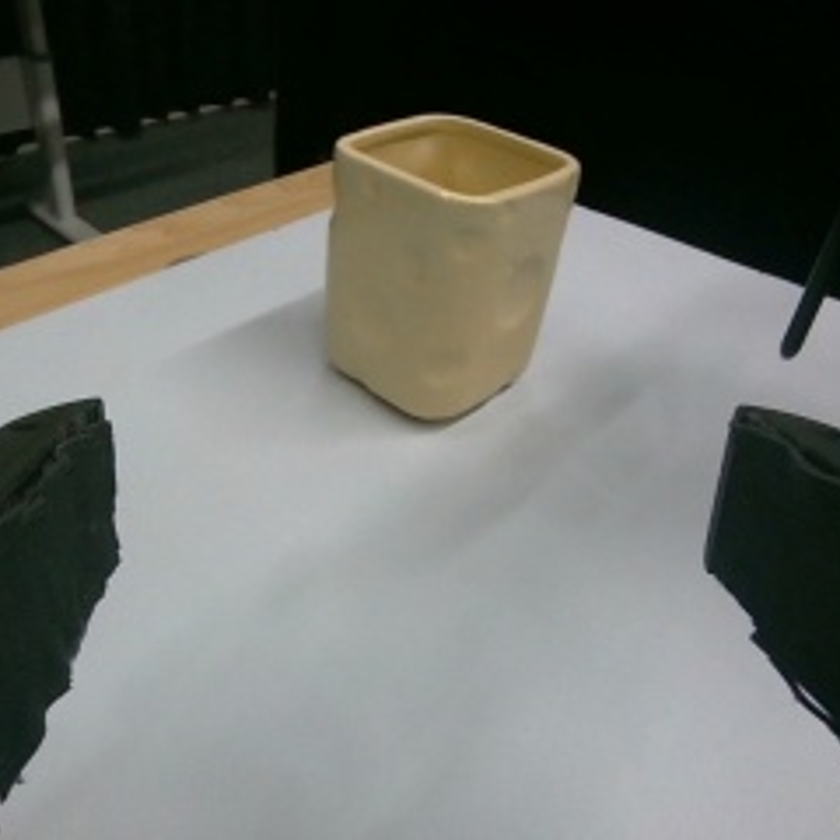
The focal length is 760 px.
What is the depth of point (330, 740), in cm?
22.8
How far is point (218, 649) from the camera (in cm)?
25.0
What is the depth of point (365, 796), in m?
0.22
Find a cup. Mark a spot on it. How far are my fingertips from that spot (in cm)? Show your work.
Where the fingertips would meet: pixel (407, 470), depth ≈ 11.4 cm
Cup: pixel (418, 334), depth ≈ 31.7 cm
Forward = object depth − fingertip depth = 31.7 − 11.4 = 20.3 cm
Right of the fingertips ≈ 2.1 cm
Down from the fingertips ≈ -4.3 cm
Total distance = √(forward² + right² + down²) = √(20.3² + 2.1² + (-4.3)²) = 20.9 cm
